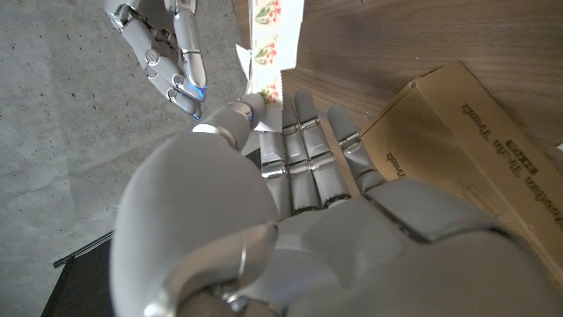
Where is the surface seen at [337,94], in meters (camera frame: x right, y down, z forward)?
(0.119, -0.126, 0.387)

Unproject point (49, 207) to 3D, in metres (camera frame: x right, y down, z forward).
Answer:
(-0.852, 0.150, 0.733)

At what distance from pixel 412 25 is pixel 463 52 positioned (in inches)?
2.47

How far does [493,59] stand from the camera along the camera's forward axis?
180 millimetres

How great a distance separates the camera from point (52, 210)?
2.427 ft

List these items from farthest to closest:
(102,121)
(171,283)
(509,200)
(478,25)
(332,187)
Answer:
(102,121) > (478,25) > (509,200) > (332,187) > (171,283)

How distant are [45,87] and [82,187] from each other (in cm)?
33.4

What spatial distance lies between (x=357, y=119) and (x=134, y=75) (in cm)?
76.8

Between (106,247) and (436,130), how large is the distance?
3.128ft

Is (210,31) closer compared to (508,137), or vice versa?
(508,137)

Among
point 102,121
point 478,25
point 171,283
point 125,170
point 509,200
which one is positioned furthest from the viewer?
point 125,170

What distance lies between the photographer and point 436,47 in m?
0.214

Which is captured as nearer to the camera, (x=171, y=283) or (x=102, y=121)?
(x=171, y=283)

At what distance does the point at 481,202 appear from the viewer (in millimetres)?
173

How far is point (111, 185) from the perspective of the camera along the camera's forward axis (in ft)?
2.616

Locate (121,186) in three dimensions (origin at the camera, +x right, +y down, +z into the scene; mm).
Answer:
(-648, 86, 817)

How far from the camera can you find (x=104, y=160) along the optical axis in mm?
754

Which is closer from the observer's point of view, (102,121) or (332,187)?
(332,187)

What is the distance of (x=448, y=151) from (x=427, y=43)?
121 millimetres

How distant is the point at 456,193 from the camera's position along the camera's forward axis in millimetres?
187

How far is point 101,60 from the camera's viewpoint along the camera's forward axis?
647 mm

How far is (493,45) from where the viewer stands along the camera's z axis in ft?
0.581

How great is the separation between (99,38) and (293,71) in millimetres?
642
